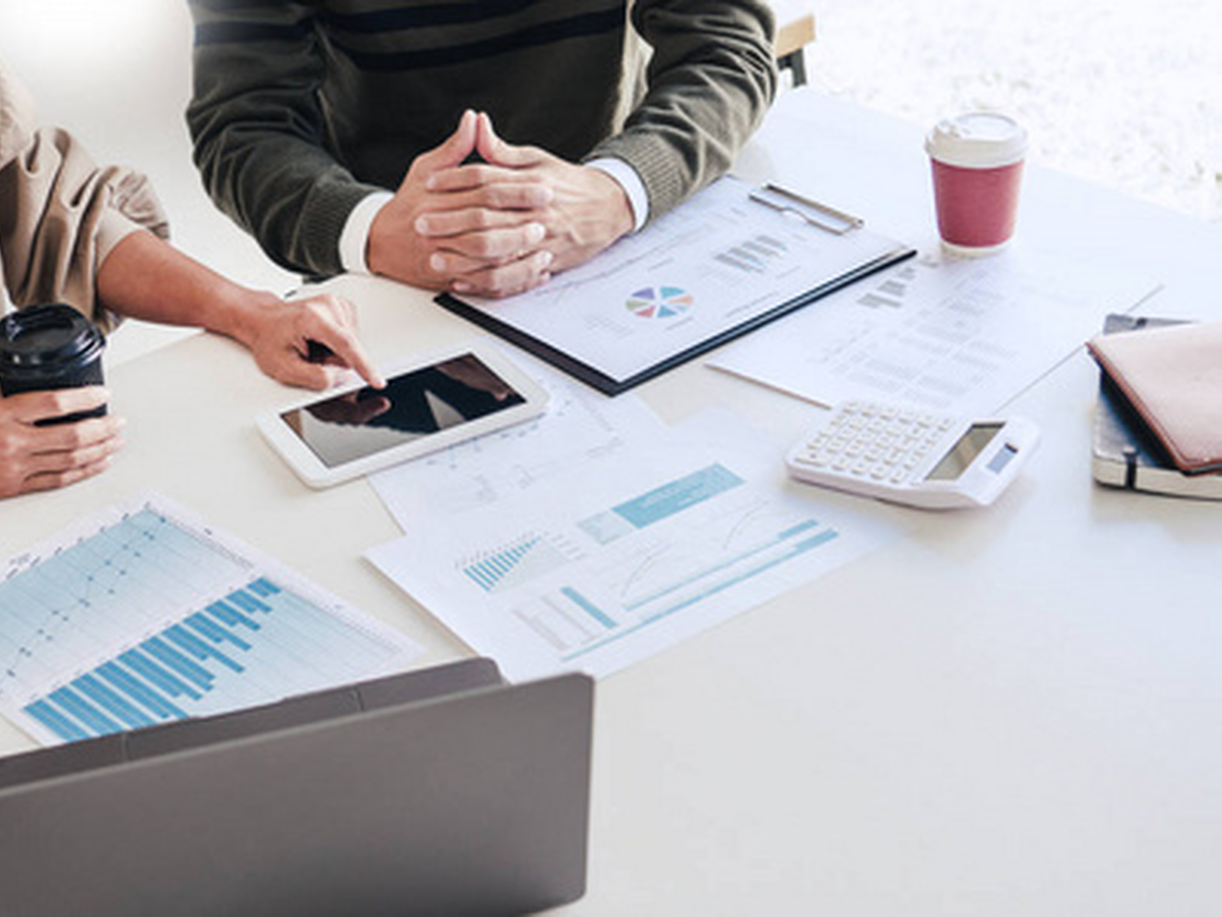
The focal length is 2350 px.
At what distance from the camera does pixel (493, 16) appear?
approx. 72.1 inches
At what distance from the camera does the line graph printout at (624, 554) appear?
approx. 52.1 inches
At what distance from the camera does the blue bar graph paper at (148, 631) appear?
approx. 51.1 inches
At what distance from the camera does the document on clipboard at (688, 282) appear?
approx. 61.7 inches
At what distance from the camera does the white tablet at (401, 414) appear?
approx. 57.2 inches
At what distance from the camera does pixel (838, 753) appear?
approx. 46.8 inches
